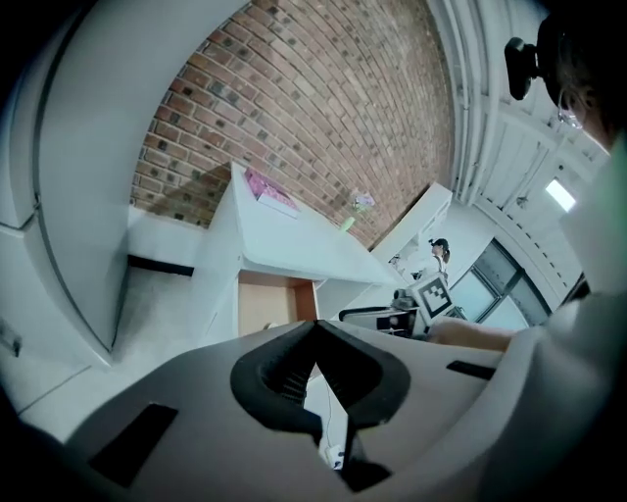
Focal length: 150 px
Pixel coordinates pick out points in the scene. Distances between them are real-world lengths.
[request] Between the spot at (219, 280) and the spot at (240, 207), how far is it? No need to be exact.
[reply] The distance of the spot at (240, 207) from the spot at (219, 280) is about 204 millimeters.
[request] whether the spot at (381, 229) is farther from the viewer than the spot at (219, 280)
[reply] Yes.
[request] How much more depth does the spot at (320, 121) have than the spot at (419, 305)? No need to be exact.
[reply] Measured from the camera, the spot at (320, 121) sits behind the spot at (419, 305) by 446 millimeters.
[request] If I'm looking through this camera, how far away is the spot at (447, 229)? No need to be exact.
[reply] The camera is separated from the spot at (447, 229) by 2259 millimeters.
